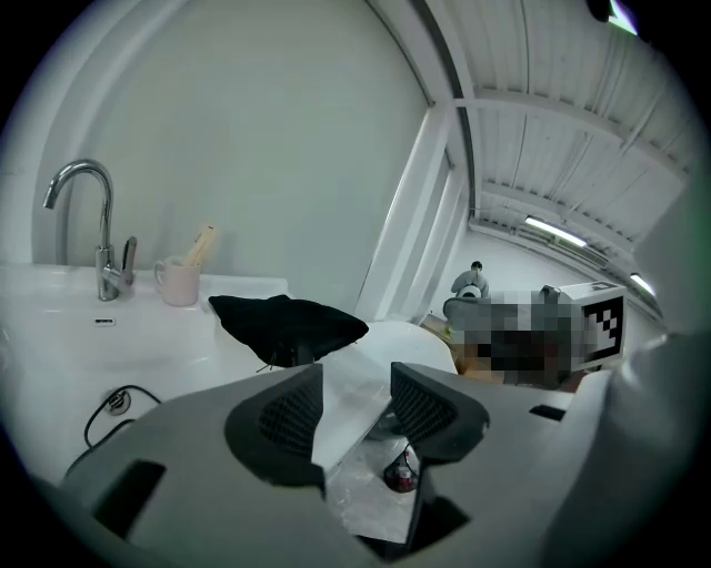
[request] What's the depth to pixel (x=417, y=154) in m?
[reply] 1.11
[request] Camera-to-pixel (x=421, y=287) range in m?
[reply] 2.23
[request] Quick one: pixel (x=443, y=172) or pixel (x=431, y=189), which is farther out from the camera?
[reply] pixel (x=443, y=172)
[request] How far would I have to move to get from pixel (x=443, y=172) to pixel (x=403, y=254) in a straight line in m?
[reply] 1.47
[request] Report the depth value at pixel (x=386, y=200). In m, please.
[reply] 1.12
